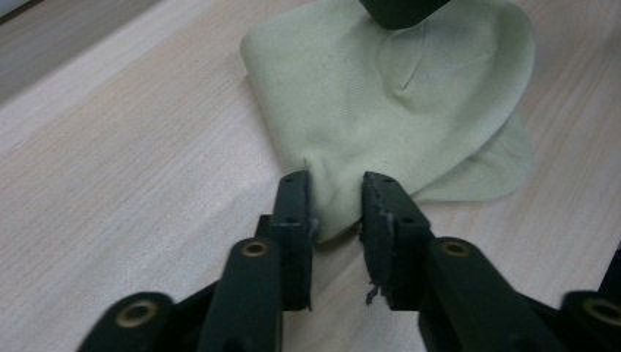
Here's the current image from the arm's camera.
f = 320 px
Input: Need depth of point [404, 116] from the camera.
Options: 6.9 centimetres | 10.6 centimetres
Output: 10.6 centimetres
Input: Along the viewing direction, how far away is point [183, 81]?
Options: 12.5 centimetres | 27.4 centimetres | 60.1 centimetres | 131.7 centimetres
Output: 12.5 centimetres
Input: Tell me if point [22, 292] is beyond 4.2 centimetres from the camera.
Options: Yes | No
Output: Yes
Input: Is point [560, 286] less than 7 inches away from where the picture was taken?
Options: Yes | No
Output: Yes
